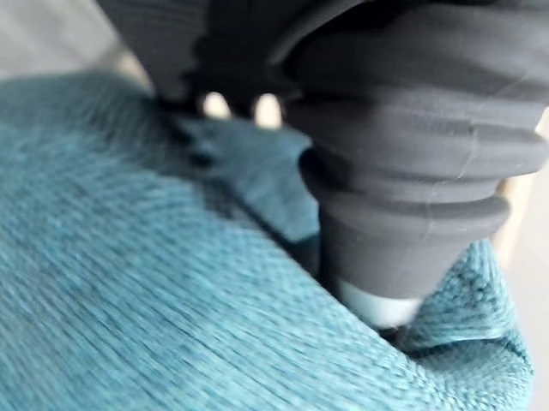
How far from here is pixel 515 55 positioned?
78 mm

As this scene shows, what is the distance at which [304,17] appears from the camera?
8.4 cm

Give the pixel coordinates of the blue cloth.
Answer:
(172, 300)

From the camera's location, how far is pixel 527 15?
74 millimetres
